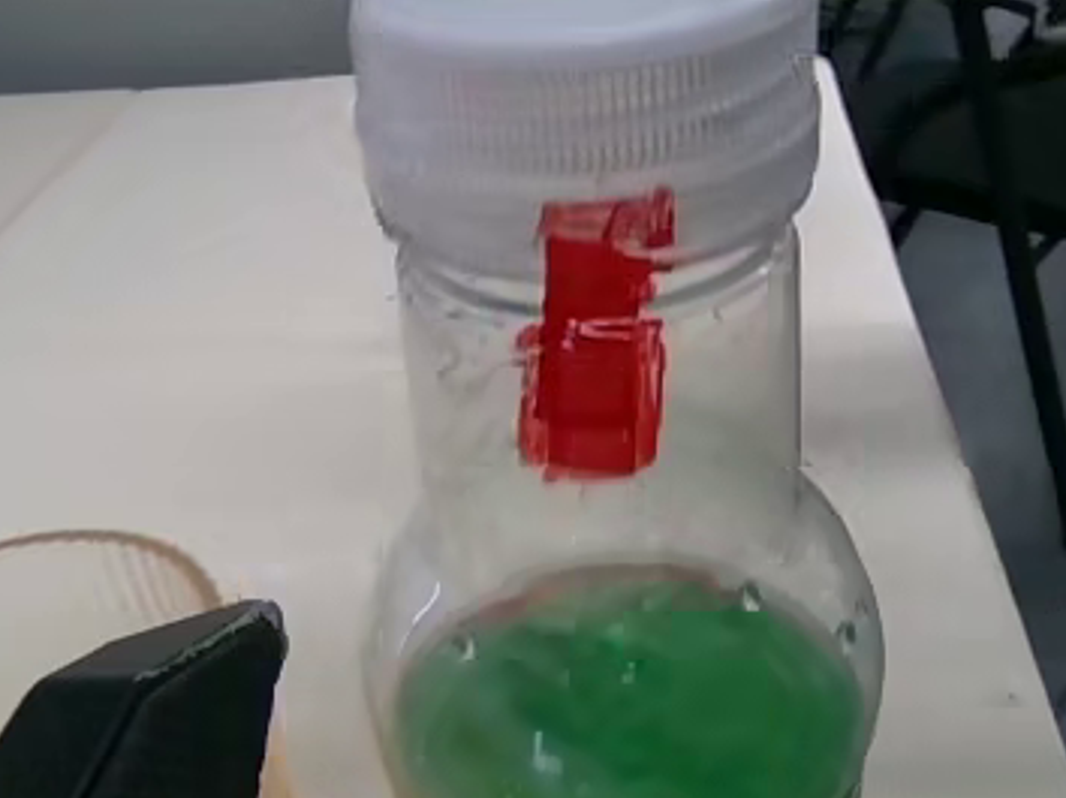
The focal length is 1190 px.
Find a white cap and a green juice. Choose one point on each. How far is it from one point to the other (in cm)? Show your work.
White cap: at (564, 55), depth ≈ 8.4 cm
Green juice: at (564, 757), depth ≈ 13.1 cm
Offset in the image plane ≈ 6.0 cm
Depth offset = 13.1 − 8.4 = 4.7 cm
Straight-line distance = √(offset in the image plane² + depth offset²) = √(6.0² + 4.7²) = 7.6 cm
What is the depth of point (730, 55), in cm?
8.7
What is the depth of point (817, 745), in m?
0.135
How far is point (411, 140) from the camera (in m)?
0.091
